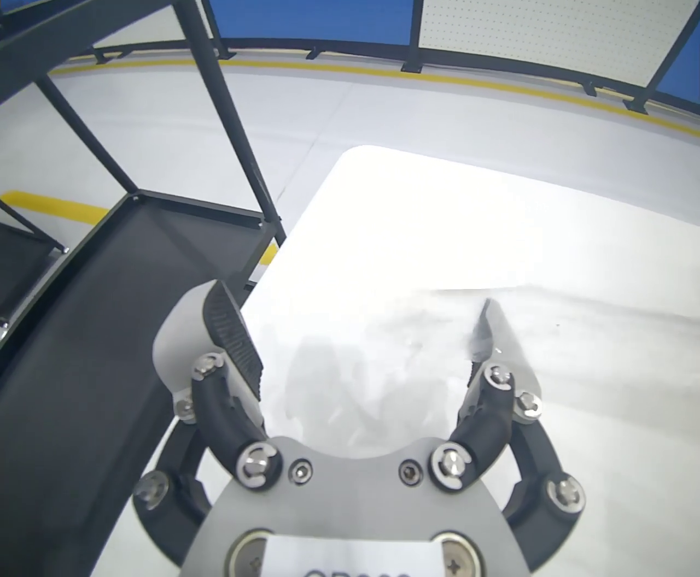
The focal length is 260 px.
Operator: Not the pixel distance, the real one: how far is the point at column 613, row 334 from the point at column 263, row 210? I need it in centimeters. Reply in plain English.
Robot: The point at column 263, row 210 lies at a distance from the point at column 613, row 334 of about 50.2 centimeters.
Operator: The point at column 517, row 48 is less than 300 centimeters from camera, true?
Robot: Yes.
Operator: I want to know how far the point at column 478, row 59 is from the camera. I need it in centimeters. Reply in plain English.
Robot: Along the camera's viewing axis, the point at column 478, row 59 is 160.7 centimeters out.
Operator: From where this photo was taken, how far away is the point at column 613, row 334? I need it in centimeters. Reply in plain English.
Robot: The picture puts the point at column 613, row 334 at a depth of 17.4 centimeters.
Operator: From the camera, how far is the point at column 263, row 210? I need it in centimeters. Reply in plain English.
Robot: From the lens, the point at column 263, row 210 is about 48.1 centimeters away.
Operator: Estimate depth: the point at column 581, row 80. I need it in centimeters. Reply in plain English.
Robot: From the look of it, the point at column 581, row 80 is 151.3 centimeters from the camera.
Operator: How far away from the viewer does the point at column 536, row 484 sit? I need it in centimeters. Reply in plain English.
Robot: The estimated depth of the point at column 536, row 484 from the camera is 6.7 centimeters.
